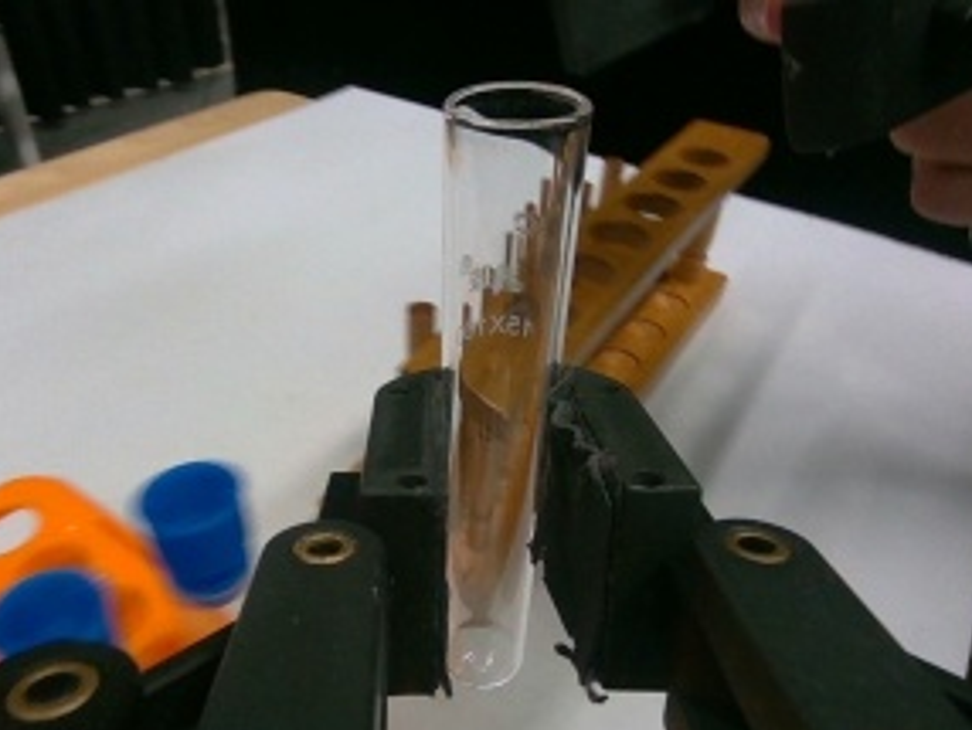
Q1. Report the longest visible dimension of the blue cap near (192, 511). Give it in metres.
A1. Approximately 0.021 m.

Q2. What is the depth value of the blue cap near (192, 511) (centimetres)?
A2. Approximately 11.0 cm.

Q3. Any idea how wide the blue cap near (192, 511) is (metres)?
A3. Approximately 0.013 m.

